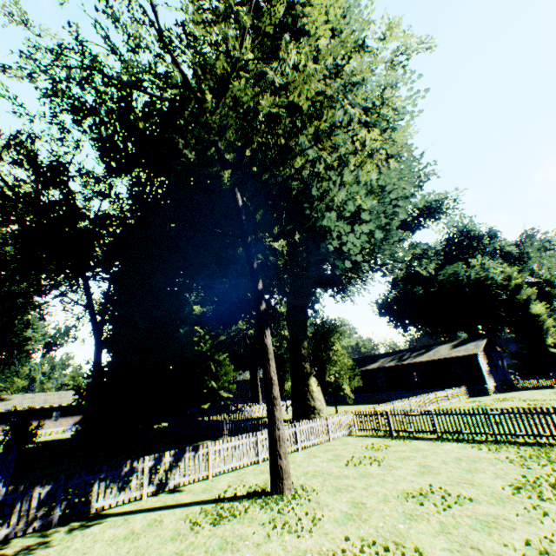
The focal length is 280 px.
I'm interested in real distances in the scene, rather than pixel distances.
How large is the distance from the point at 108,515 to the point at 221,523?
4201 mm

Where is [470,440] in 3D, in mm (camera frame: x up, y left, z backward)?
(-7431, -8825, -12750)

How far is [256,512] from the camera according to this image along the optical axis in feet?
25.1

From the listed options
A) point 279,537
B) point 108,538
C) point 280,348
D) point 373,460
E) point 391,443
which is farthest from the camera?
point 280,348

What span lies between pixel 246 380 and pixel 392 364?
50.6 meters

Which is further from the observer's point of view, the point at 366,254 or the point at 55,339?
the point at 55,339

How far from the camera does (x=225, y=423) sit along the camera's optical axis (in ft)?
71.9

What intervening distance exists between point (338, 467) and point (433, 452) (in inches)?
162

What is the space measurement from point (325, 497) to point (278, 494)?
1.48 metres

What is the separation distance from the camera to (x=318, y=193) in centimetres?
1466

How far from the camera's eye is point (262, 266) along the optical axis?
1692 cm

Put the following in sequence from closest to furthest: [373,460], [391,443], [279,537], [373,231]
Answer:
[279,537] < [373,460] < [391,443] < [373,231]

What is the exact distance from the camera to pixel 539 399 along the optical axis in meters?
23.0

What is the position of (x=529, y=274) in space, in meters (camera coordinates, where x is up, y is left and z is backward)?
(0.65, -41.90, -46.31)

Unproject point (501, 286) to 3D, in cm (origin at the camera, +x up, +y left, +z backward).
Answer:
(-112, -3035, -3772)

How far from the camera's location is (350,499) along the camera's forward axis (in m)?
7.81

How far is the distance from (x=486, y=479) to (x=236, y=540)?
24.0 feet

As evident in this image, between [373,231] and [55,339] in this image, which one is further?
[55,339]

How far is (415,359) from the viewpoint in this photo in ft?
118

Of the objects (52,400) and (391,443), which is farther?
(52,400)

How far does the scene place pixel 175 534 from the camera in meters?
6.94

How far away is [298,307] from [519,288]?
31.9 metres

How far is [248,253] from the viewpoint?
11148mm
